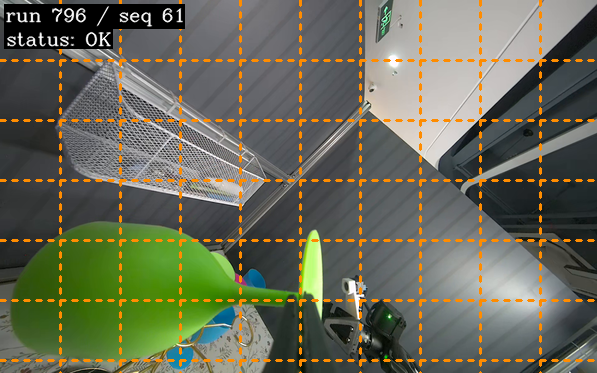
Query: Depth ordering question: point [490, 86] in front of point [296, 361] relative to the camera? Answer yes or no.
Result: no
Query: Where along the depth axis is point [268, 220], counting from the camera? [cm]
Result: 103.3 centimeters
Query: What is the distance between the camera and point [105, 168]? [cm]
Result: 28.1 centimeters
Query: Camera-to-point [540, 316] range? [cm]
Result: 67.6 centimeters
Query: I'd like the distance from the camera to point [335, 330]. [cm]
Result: 46.4 centimeters
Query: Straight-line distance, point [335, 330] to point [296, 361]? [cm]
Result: 48.2 centimeters
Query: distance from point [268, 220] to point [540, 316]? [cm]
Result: 102.8 centimeters
